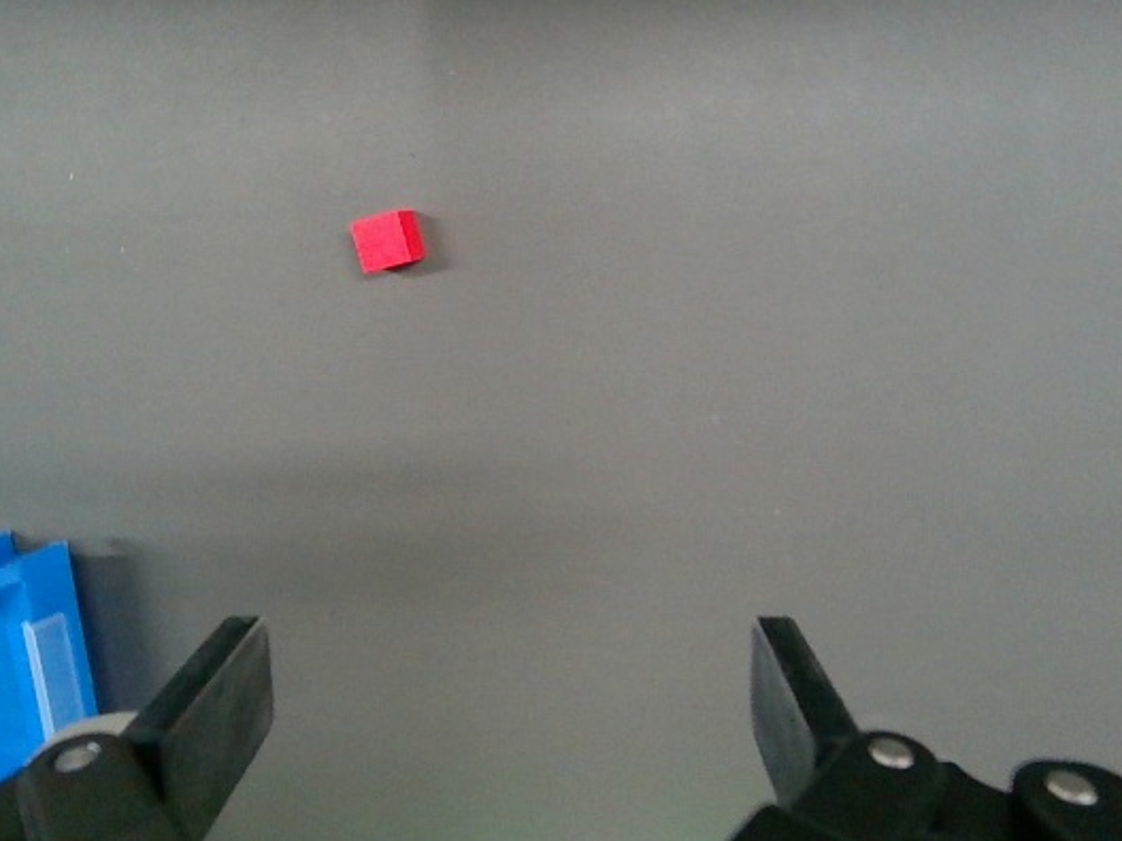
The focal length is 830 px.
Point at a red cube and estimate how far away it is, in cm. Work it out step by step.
Location: (388, 243)
Edge pixels: (356, 248), (420, 232)
Apparent span = sqrt((420 - 356)^2 + (248 - 232)^2) = 66 px
Physical span: about 4.8 cm
Distance = focal length * physical span / apparent span = 830 * 4.8 / 66 = 60.4 cm
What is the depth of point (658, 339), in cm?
59.9
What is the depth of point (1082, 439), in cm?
59.2
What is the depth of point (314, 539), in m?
0.636
